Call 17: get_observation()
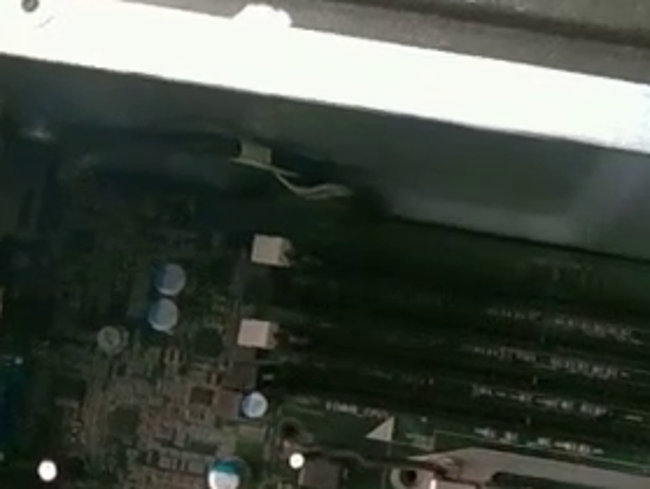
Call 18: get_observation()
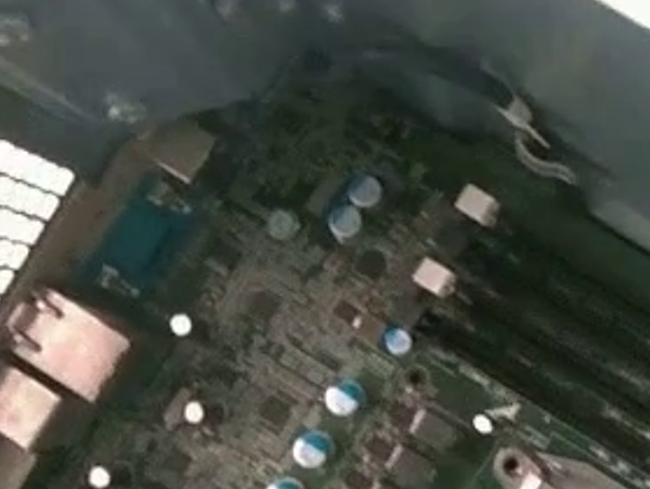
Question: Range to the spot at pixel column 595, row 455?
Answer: approximately 22.1 cm

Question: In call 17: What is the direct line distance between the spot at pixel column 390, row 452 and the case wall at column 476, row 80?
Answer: approximately 16.0 cm

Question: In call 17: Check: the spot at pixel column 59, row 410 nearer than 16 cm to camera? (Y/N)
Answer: N

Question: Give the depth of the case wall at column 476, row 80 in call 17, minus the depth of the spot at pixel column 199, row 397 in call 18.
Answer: -15.2 cm

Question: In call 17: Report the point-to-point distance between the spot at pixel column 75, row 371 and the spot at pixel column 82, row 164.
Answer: approximately 5.4 cm

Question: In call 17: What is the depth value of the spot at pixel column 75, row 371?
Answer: approximately 24.9 cm

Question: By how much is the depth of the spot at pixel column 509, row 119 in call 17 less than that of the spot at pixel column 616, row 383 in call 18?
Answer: 13.5 cm

